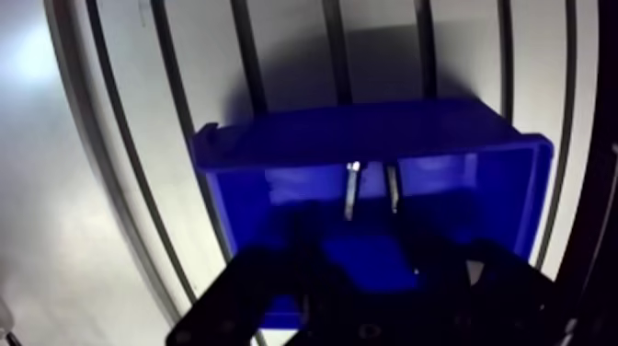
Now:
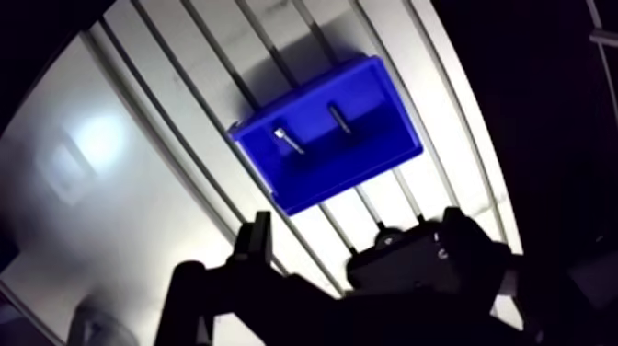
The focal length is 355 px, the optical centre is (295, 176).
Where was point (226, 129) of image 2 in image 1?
[196, 130]
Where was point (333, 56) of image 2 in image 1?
[432, 81]
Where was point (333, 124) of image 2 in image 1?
[380, 190]
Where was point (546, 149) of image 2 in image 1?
hidden
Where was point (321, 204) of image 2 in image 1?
hidden
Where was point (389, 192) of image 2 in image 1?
hidden
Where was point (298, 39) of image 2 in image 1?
[389, 26]
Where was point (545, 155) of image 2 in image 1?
hidden
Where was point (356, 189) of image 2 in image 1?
hidden
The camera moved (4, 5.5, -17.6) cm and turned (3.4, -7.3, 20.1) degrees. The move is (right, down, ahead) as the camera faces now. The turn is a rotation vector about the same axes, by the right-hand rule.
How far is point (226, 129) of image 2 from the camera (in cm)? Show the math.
In image 1: (196, 130)
Lens distortion: small
With the camera's turn undone = (196, 130) rotated by (-3.4, 7.3, -20.1) degrees = (237, 180)
Shift in y = 180 - 129 = 51 px
Pixels from centre = 180 - 176 = 4 px
Depth = (focal length * move down - pixels from centre * move ahead) / shift = (355 * 5.5 - 4 * (-17.6)) / 51 = (1952.5 - (-70.4)) / 51 = 2022.9 / 51 = 39.7 cm
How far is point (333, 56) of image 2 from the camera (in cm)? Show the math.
In image 1: (432, 81)
Lens distortion: too large to triangulate
Estimated depth ≈ 36.1 cm
